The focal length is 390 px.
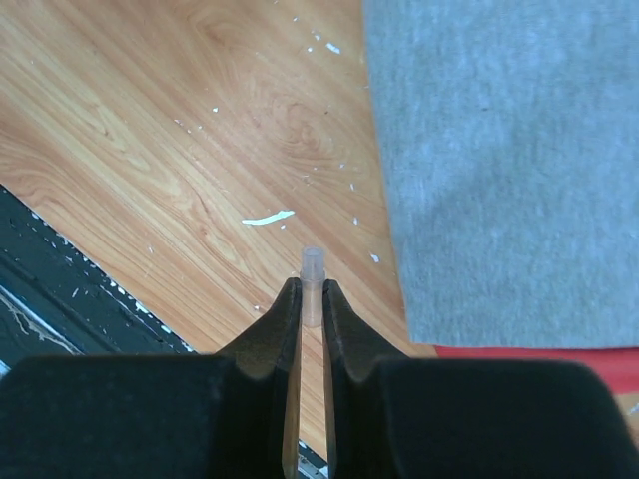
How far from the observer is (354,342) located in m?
0.087

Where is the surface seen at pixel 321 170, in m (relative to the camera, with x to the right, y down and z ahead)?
(0.003, -0.040, 0.235)

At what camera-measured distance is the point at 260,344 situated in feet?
0.280

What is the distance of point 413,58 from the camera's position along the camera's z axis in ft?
0.611

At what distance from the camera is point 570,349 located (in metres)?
0.207

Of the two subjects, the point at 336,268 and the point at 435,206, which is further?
the point at 336,268

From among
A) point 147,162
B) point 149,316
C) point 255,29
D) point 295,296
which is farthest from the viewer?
point 149,316

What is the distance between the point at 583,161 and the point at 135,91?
0.822ft

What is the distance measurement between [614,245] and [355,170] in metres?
0.138

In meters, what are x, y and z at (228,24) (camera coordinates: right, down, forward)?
(-0.051, -0.123, 0.223)

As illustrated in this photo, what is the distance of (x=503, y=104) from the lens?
18.1cm

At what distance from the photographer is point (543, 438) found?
30 millimetres

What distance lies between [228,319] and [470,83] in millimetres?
204

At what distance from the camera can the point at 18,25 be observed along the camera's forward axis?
0.239 metres

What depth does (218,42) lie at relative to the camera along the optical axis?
0.226 meters

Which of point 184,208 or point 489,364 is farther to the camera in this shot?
point 184,208

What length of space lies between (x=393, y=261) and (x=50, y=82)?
24.5cm

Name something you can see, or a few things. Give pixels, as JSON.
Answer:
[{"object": "small clear pen cap", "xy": [312, 267]}]
